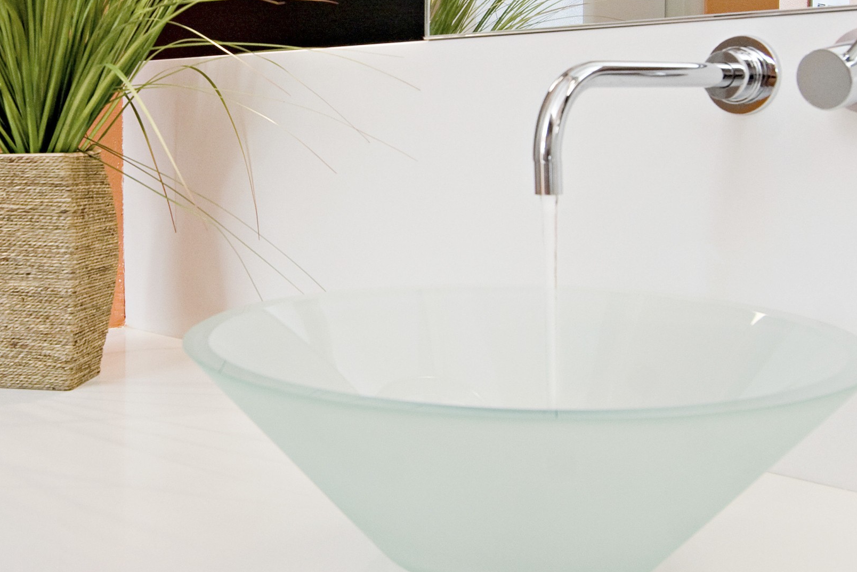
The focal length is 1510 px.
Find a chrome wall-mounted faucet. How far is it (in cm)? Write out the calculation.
Pixel: (716, 76)
Opposite edges: (533, 131), (774, 54)
Apparent span = sqrt((774 - 533)^2 + (131 - 54)^2) = 253 px
Actual span: about 17.1 cm
Depth = focal length * actual span / apparent span = 1510 * 17.1 / 253 = 102.1 cm
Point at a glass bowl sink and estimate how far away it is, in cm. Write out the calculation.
Pixel: (528, 421)
Opposite edges: (190, 355), (833, 410)
Apparent span = sqrt((833 - 190)^2 + (410 - 355)^2) = 645 px
Actual span: about 35.9 cm
Depth = focal length * actual span / apparent span = 1510 * 35.9 / 645 = 84.0 cm
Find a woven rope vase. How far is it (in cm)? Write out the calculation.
Pixel: (40, 266)
Opposite edges: (40, 154), (40, 389)
Apparent span = 389 - 154 = 235 px
Actual span: about 20.4 cm
Depth = focal length * actual span / apparent span = 1510 * 20.4 / 235 = 131.1 cm
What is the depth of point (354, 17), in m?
1.456
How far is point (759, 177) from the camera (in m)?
1.086
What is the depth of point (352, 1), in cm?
146.0
